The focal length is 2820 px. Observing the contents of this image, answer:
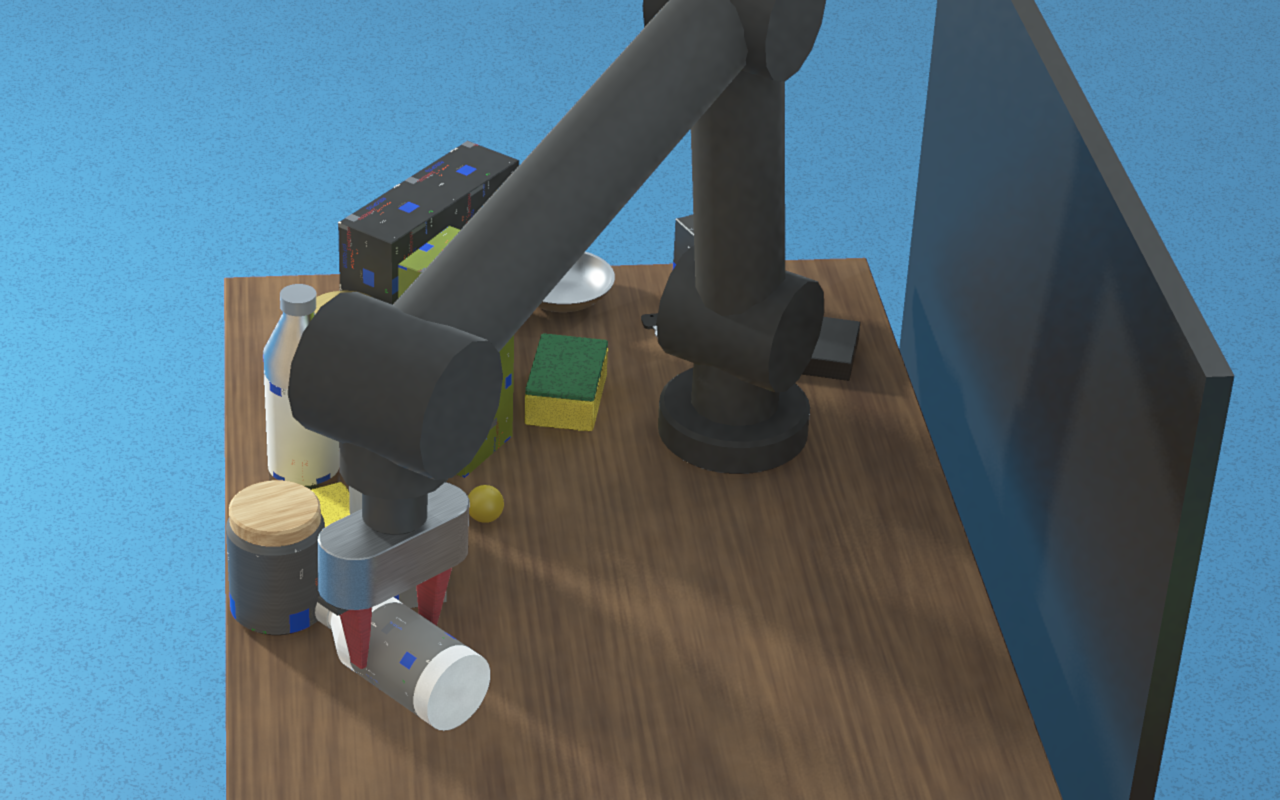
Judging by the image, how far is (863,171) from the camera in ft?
14.451

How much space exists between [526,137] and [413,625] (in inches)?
96.97

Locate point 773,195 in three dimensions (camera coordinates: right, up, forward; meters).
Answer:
(0.111, 0.170, 2.336)

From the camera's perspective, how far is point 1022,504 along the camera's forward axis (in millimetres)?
2407

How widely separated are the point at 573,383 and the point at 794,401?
19.8cm

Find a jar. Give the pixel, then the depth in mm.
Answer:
(274, 557), 2213 mm

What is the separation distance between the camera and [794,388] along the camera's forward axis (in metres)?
2.527

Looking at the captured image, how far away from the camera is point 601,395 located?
2.563 meters

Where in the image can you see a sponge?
(566, 382)

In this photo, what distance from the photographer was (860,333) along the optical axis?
2672mm

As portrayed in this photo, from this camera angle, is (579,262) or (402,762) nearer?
(402,762)

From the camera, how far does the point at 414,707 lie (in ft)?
6.682

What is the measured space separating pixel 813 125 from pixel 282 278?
1.941m

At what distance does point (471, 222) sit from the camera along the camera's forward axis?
203.1cm

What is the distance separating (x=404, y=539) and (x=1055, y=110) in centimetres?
65.3

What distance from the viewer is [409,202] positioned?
251.3cm

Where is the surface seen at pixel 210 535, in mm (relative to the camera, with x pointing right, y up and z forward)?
(-544, -171, 3563)

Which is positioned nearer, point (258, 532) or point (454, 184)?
point (258, 532)

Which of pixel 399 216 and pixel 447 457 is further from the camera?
pixel 399 216
